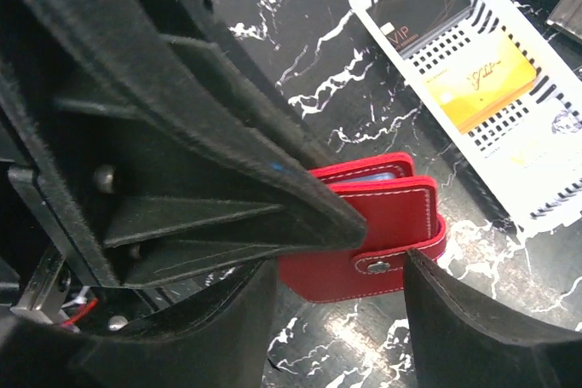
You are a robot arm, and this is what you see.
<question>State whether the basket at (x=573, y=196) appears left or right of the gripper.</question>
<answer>right</answer>
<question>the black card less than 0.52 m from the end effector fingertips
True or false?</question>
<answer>true</answer>
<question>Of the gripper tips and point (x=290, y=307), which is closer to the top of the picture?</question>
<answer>the gripper tips</answer>
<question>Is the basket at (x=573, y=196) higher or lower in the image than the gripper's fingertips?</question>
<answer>higher</answer>
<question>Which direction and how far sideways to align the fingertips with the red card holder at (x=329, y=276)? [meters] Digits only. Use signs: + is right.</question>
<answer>-0.004</answer>
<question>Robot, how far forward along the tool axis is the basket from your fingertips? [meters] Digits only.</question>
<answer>0.116</answer>
